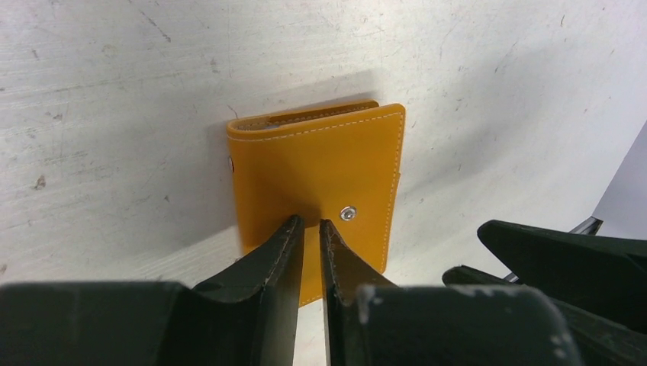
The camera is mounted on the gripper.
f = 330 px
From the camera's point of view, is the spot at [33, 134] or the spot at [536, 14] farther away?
spot at [536, 14]
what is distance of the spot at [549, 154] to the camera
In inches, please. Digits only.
12.5
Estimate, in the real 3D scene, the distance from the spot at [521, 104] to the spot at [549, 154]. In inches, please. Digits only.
4.3
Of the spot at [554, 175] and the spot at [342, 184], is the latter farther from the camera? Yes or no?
No
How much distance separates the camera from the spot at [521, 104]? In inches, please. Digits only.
9.6
